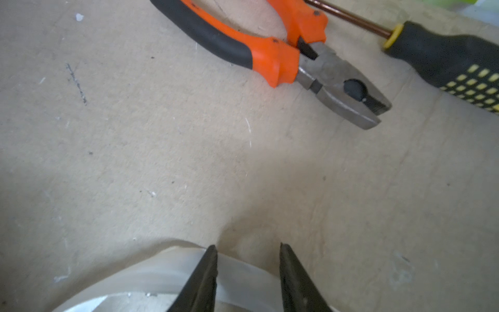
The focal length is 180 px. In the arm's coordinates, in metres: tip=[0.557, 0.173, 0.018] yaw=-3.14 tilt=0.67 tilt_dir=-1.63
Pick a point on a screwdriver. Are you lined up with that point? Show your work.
Screwdriver: pixel (445, 54)
Going straight down, the gripper lands at: (249, 252)
Gap right in the picture ≈ 0.115 m
Gap up in the picture ≈ 0.107 m
Picture right, in the arm's axes = (cos(yaw), sin(yaw)) = (cos(-3.14), sin(-3.14)) = (-1.000, -0.002)
Picture up, in the arm's axes = (-sin(yaw), cos(yaw)) = (0.002, -1.000)
Move = gap right × picture right + gap up × picture up = 0.115 × (-1.000, -0.002) + 0.107 × (0.002, -1.000) = (-0.115, -0.107) m
Goal = tip + move = (0.557, 0.173) + (-0.115, -0.107) = (0.442, 0.066) m
Length of the move = √((-0.115)² + (-0.107)²) = 0.157 m
Lined up (within 0.02 m)? 0.157 ≥ 0.02, so no
